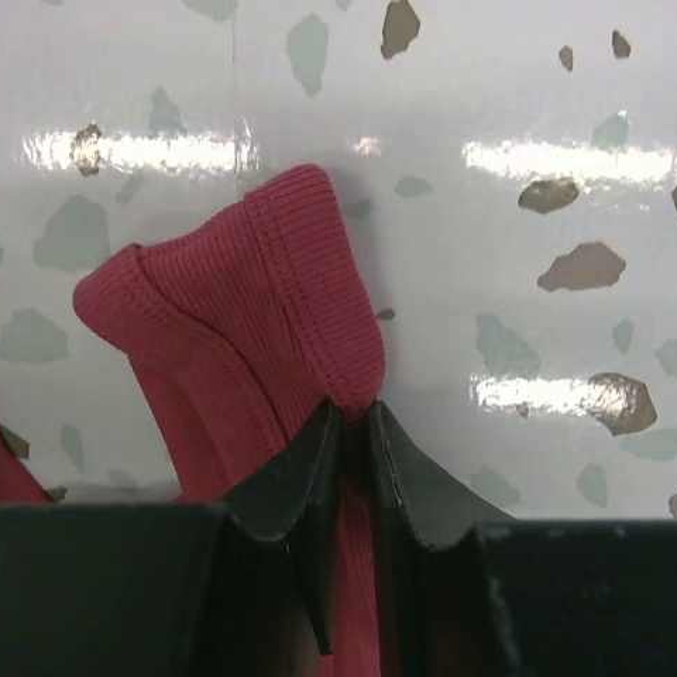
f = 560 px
Question: Is the red cloth at (241, 320) right of the gripper or left of it?
Answer: left

Question: Along the tool's pointing axis, how far past the tip is the red cloth at (241, 320)?
Answer: 0.4 inches

